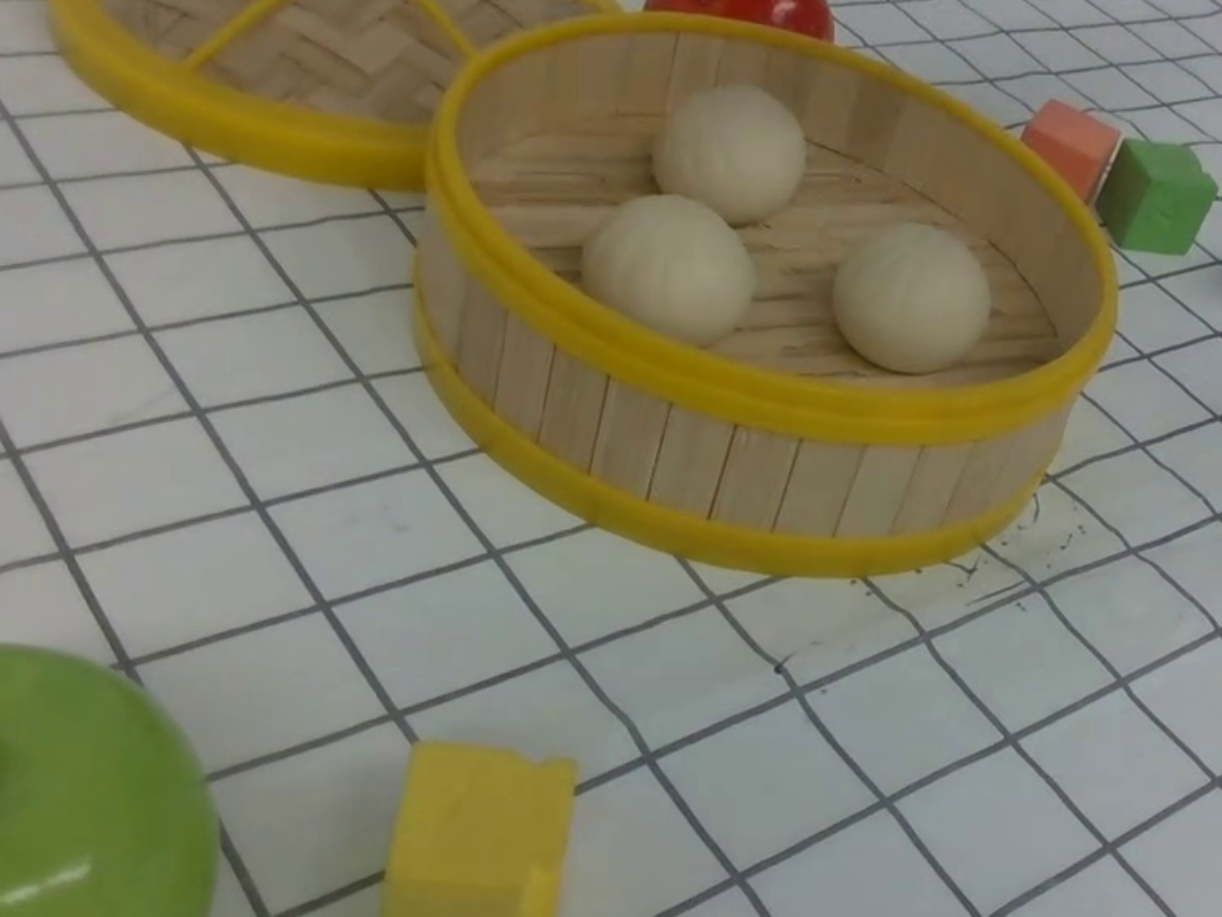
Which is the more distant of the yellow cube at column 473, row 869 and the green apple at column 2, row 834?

the yellow cube

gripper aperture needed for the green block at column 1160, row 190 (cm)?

about 4.6 cm

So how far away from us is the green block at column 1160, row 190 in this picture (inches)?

about 24.2 in

